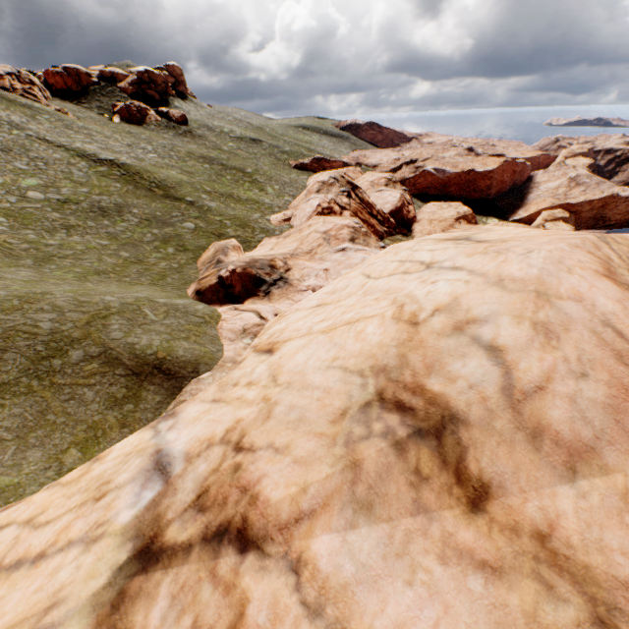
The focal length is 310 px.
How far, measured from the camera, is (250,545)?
2.76 meters

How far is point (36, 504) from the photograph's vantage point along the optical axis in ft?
12.2

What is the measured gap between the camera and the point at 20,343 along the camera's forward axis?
13383 millimetres

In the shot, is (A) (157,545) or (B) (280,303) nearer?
(A) (157,545)

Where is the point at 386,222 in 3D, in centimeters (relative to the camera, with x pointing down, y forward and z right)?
(-1402, 4800, 1102)

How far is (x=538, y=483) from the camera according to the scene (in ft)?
8.80

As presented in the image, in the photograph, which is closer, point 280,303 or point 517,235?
point 517,235

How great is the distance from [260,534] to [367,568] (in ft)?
3.10

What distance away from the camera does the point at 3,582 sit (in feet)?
9.96

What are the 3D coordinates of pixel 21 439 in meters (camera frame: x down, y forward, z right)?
(4.44, 11.14, -10.39)

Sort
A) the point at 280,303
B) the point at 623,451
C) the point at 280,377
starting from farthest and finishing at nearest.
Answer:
the point at 280,303
the point at 280,377
the point at 623,451

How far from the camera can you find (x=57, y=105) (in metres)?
53.1

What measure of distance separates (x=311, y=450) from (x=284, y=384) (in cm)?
114

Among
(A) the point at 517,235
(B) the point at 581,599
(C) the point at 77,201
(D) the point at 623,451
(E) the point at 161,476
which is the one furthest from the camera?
(C) the point at 77,201

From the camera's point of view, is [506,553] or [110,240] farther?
[110,240]

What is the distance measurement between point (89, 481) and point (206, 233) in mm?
33587

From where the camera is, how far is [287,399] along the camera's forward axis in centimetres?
395

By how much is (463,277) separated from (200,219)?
36349mm

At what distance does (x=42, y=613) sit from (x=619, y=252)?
778 cm

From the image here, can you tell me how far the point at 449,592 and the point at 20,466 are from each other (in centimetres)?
1371

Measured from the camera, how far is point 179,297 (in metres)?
23.0

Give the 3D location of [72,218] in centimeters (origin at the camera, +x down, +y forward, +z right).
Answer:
(-866, 2841, -2188)

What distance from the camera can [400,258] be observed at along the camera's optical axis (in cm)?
661
